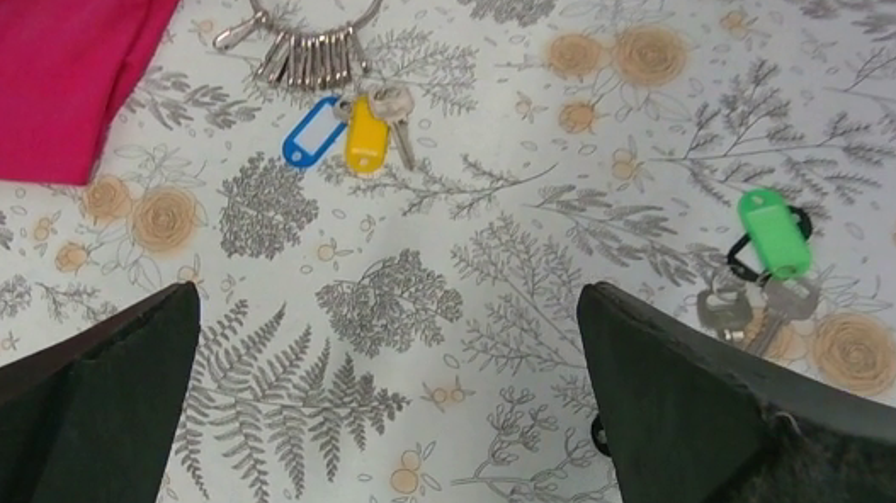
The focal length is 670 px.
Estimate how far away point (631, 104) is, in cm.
36.3
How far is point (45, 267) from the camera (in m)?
0.378
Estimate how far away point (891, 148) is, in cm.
33.7
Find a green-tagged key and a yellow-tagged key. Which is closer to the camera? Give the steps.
Green-tagged key: pixel (771, 223), depth ≈ 32.7 cm
Yellow-tagged key: pixel (366, 136), depth ≈ 37.1 cm
Compare the depths: 32.7 < 37.1
Closer to the camera: green-tagged key
